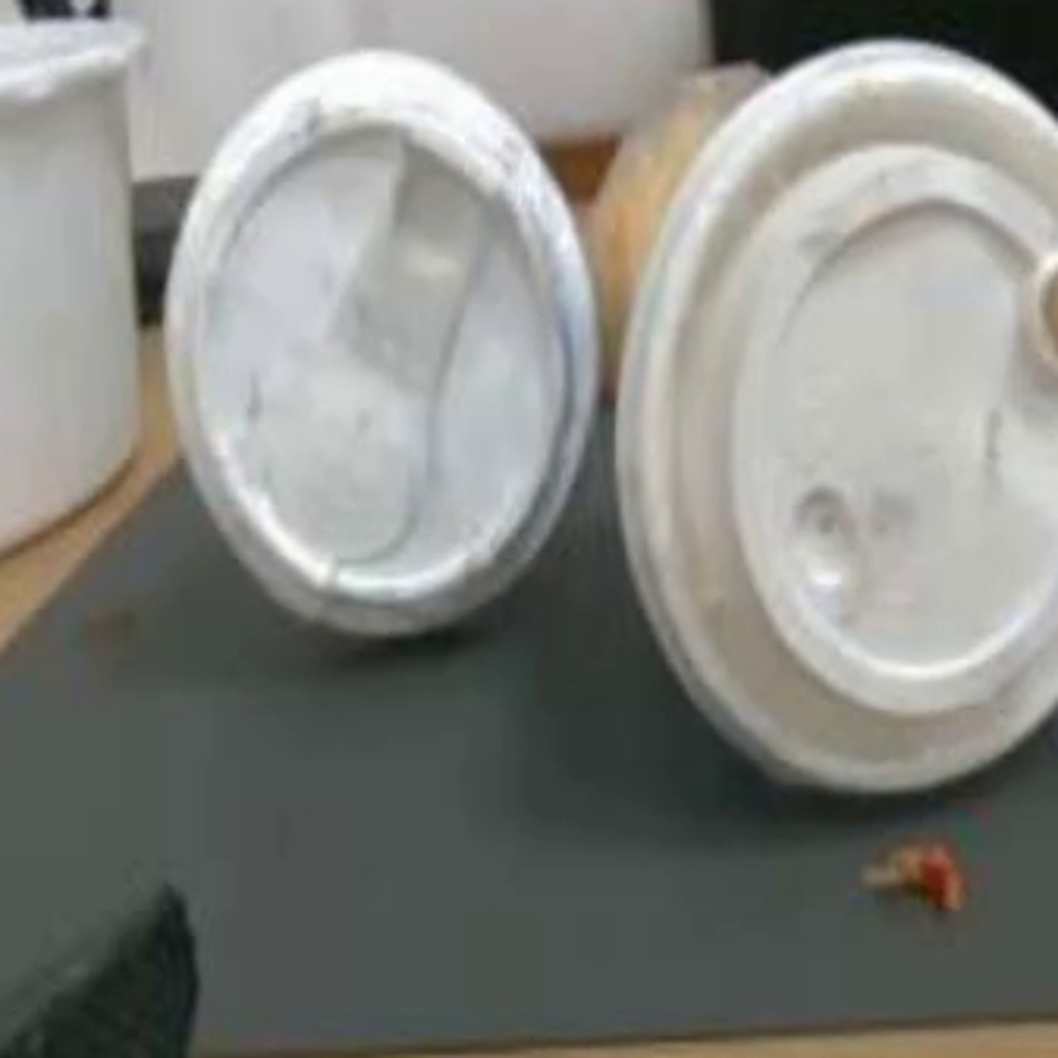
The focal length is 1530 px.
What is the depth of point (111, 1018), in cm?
10.3
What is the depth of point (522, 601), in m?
0.338
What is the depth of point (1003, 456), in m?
0.234
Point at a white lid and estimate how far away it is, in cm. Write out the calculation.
Pixel: (381, 306)
Edge pixels: (167, 343), (594, 343)
Size in pixels = 594 - 167 = 427 px
Actual size ≈ 8.3 cm
Distance from the camera = focal length · actual size / size in pixels = 1530 · 8.3 / 427 = 29.7 cm
